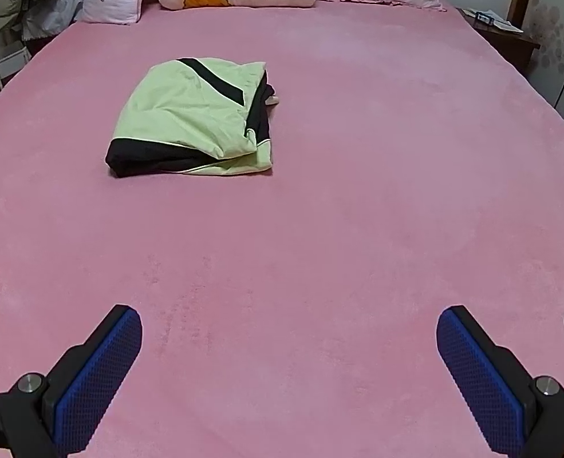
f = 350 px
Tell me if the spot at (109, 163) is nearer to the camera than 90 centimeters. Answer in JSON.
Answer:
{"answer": true}
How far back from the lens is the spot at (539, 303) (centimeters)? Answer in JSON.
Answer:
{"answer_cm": 33.9}
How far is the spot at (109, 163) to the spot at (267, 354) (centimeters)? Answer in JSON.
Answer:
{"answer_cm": 36.1}
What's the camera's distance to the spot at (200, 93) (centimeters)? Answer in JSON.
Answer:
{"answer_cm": 57.6}
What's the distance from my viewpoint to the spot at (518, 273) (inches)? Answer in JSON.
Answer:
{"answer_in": 14.7}
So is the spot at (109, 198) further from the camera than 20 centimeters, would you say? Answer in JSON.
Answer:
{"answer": true}
